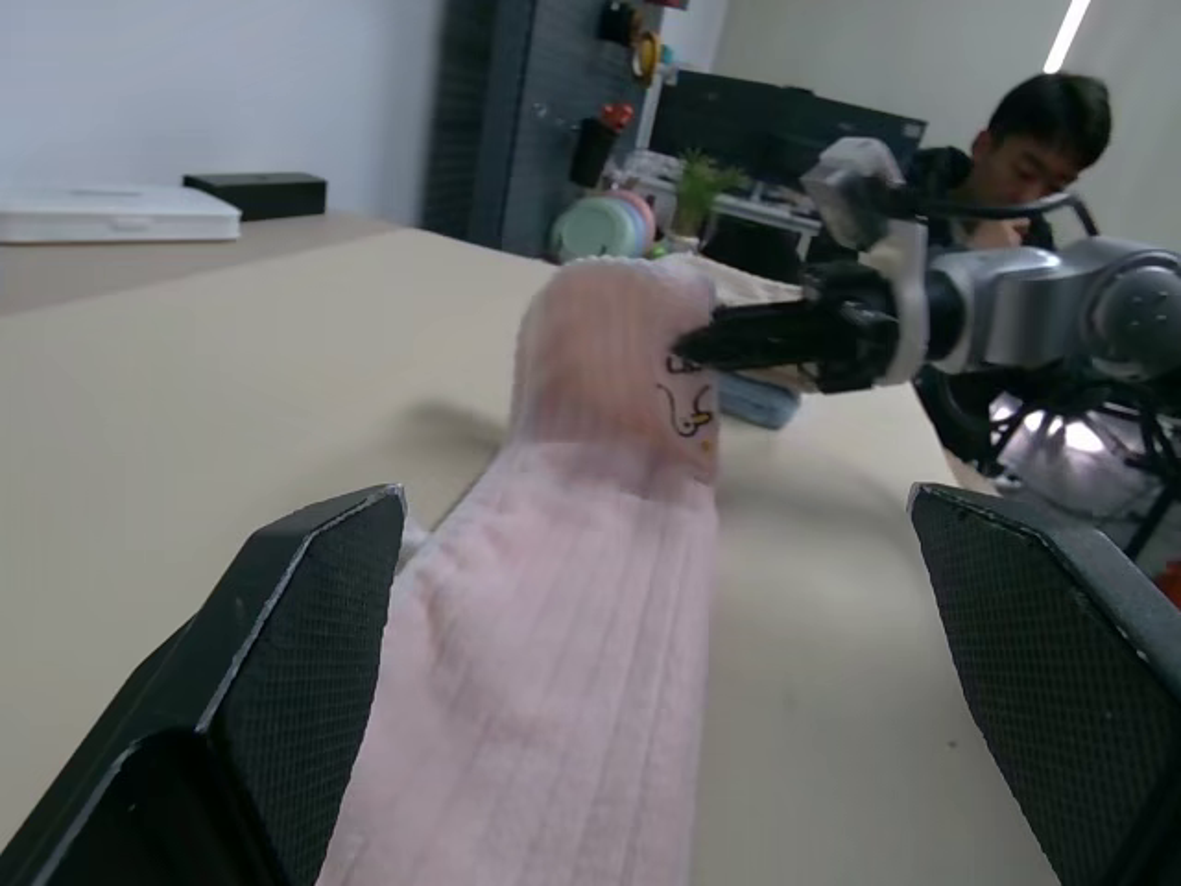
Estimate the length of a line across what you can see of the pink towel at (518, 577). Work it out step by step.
Actual size ≈ 12.4 cm
Opposite edges: (408, 568), (710, 594)
Apparent size = √((710 - 408)² + (594 - 568)²) = 303 px
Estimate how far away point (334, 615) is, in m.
0.078
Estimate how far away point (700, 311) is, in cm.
35.3
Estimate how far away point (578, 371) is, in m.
0.377
